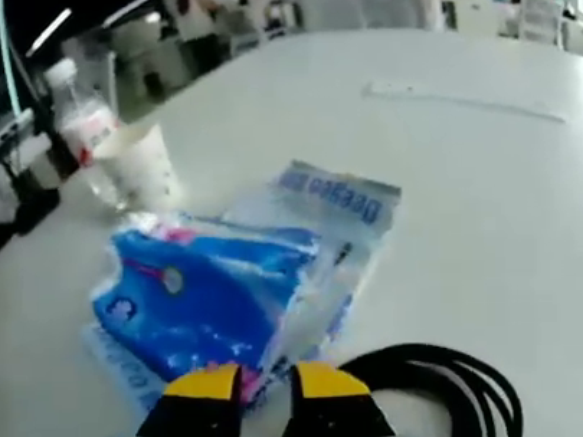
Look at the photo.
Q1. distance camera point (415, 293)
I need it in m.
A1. Around 0.161 meters.

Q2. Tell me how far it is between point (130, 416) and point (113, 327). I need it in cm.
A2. roughly 5.6 centimeters

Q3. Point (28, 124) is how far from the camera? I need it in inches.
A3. Maybe 13.5 inches.

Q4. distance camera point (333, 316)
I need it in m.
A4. Around 0.155 meters.

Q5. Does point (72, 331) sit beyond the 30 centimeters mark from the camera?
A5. No.

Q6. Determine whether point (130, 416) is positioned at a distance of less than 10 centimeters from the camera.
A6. No.

